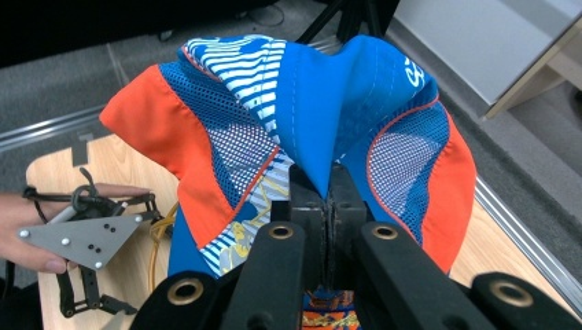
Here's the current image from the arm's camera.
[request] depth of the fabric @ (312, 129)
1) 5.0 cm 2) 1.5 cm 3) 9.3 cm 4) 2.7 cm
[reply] 3)
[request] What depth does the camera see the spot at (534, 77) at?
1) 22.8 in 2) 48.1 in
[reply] 2)
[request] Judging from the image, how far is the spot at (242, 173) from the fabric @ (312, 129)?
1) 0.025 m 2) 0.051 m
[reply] 2)
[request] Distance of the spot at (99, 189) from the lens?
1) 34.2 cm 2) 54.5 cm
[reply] 1)
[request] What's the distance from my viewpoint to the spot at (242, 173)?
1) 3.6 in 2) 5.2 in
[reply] 2)
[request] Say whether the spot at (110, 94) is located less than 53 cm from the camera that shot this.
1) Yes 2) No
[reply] 2)
